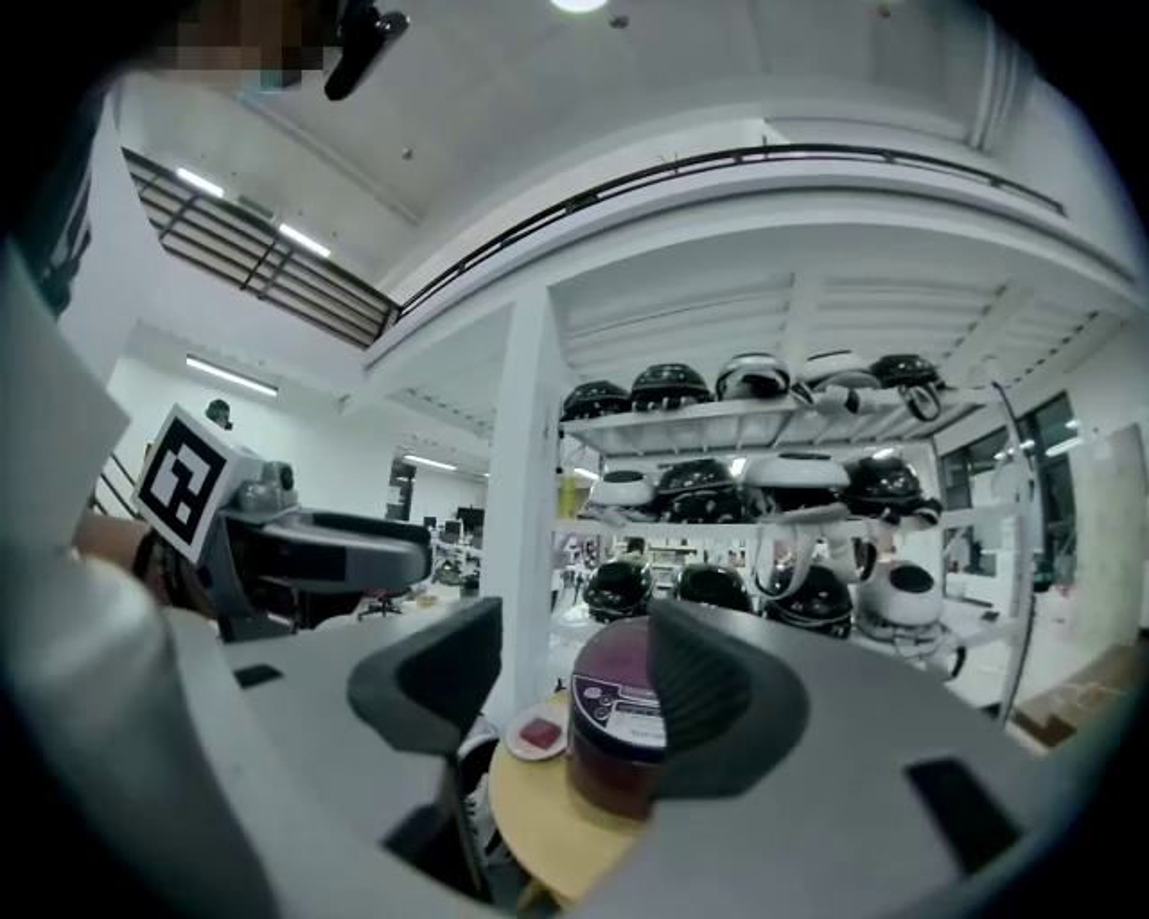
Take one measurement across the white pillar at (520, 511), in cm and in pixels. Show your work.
True size ≈ 30.0 cm
Endpoints: (484, 509), (554, 513)
Apparent size = √((554 − 484)² + (513 − 509)²) = 70 px
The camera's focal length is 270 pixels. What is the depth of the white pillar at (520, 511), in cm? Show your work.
Distance from the camera = focal length × true size / apparent size = 270 × 30.0 / 70 = 115.7 cm
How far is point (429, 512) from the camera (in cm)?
585.9
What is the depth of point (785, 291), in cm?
132.9
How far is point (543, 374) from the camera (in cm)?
121.1
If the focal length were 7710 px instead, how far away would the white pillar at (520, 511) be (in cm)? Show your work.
Distance from the camera = focal length × true size / apparent size = 7710 × 30.0 / 70 = 3304.3 cm
